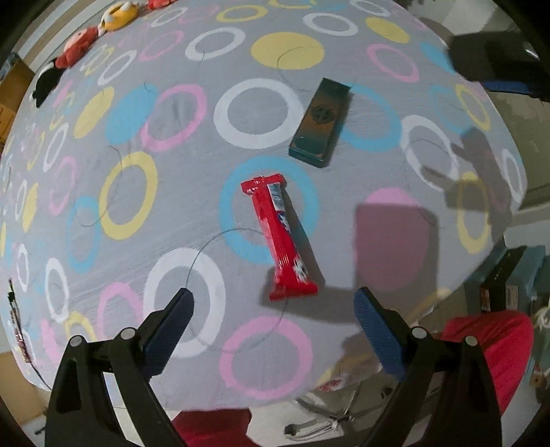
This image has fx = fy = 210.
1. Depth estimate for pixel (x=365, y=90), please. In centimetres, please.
Around 21.3 cm.
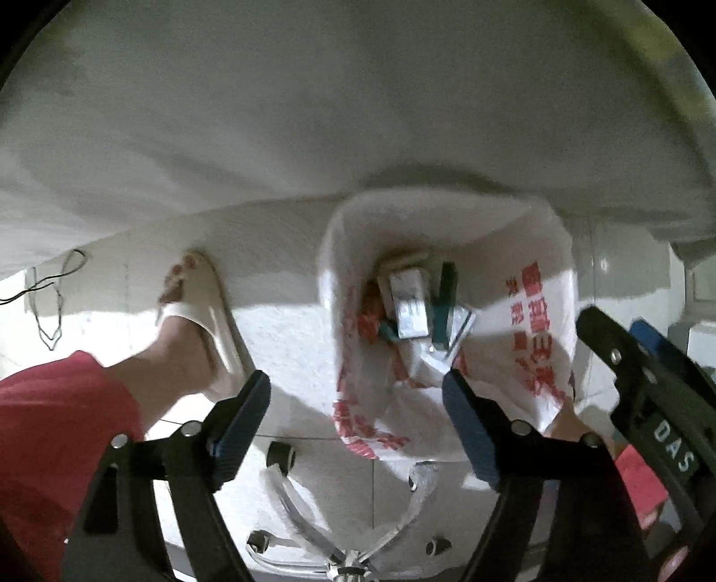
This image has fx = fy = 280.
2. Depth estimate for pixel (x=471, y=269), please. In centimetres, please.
Around 36.1 cm.
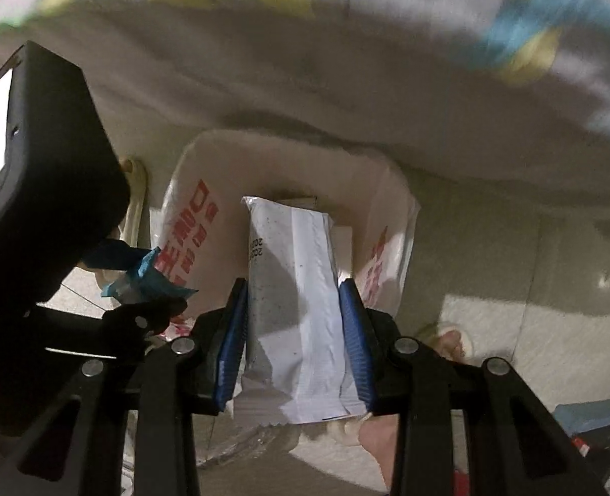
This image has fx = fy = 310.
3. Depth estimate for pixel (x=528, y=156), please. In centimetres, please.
Around 15.2 cm.
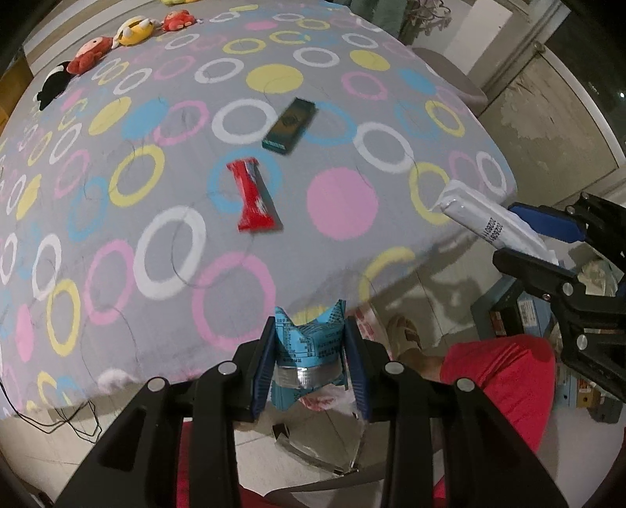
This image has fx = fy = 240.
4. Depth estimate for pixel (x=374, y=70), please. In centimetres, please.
Around 40.3 cm.
